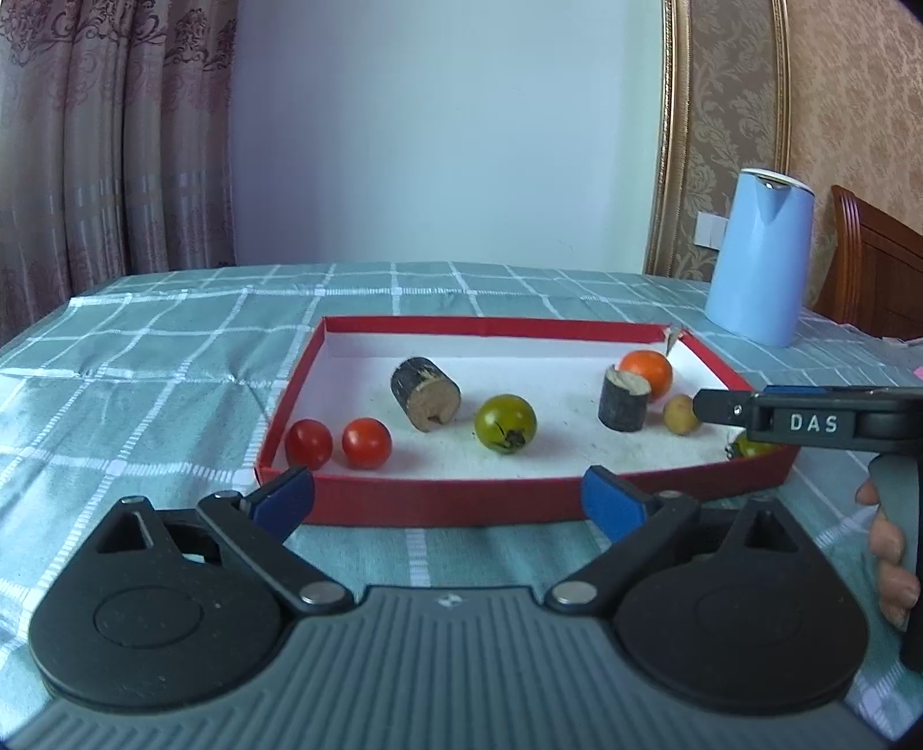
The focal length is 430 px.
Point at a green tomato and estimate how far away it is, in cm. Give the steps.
Location: (505, 420)
Endpoints: (475, 424), (536, 424)
Size in the image = 536 - 475 = 61 px
True size ≈ 3.4 cm
Depth = focal length × true size / size in the image = 430 × 3.4 / 61 = 24.0 cm
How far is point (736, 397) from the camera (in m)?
0.180
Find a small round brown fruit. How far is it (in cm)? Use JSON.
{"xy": [681, 420], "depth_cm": 25.7}
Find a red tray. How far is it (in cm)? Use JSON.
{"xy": [351, 360], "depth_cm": 33.2}
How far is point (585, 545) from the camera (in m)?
0.183
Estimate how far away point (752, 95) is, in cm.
74.2
